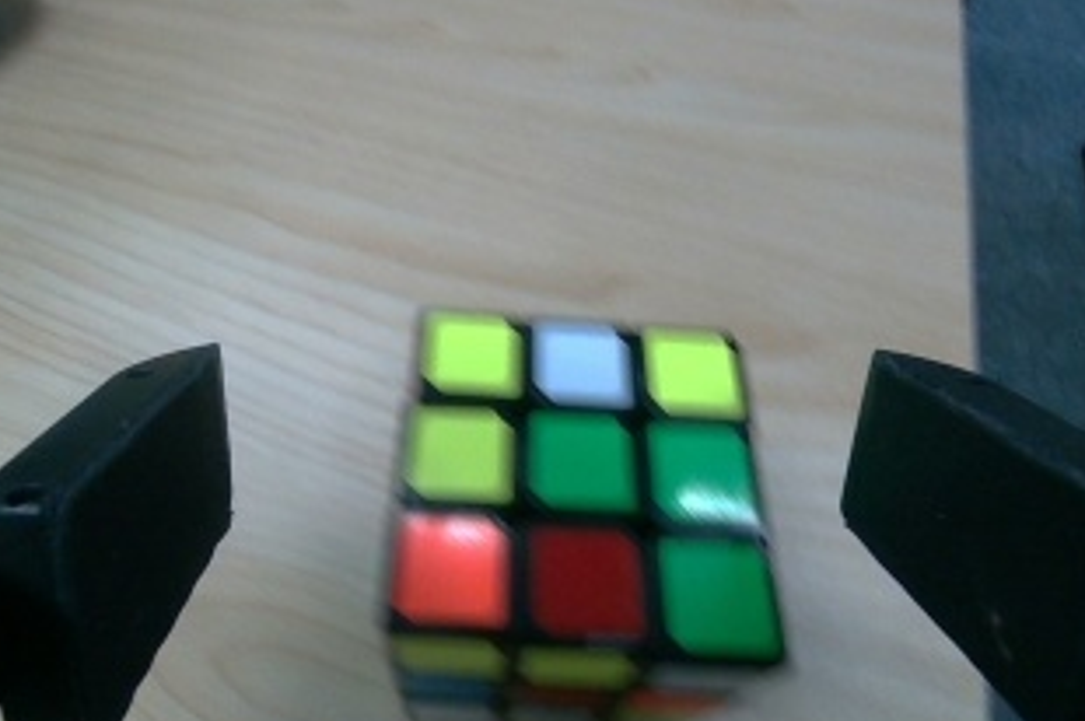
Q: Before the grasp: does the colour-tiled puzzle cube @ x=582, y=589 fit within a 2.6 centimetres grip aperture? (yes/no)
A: No
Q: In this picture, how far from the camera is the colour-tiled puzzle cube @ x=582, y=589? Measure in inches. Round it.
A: Depth: 4 inches.
